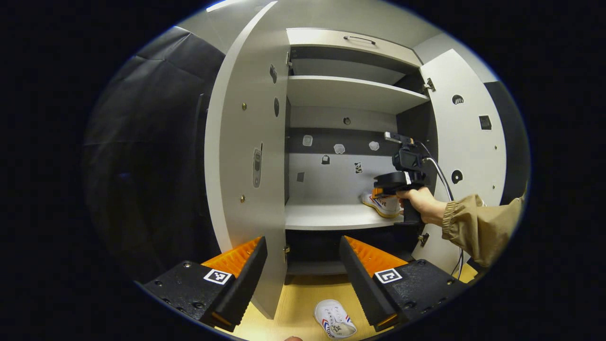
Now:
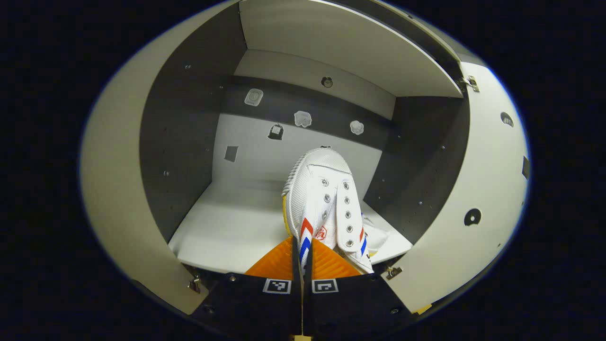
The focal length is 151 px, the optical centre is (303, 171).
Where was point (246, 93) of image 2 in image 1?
[302, 138]
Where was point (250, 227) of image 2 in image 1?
[321, 212]
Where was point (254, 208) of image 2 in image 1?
[321, 205]
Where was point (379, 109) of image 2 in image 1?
[386, 127]
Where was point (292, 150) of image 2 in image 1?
[338, 169]
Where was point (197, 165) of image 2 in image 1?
[286, 181]
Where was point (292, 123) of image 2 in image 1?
[334, 152]
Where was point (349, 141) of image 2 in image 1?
[371, 156]
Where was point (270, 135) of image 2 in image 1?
[322, 162]
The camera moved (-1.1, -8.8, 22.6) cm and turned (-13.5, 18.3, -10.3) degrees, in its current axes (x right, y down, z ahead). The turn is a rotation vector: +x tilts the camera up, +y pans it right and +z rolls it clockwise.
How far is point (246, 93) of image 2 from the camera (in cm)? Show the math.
Same point in image 1: (302, 138)
Lens distortion: too large to triangulate
Depth by eye ≈ 30.1 cm
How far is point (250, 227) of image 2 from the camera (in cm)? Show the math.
Same point in image 1: (321, 212)
Lens distortion: too large to triangulate
Depth by eye ≈ 25.2 cm
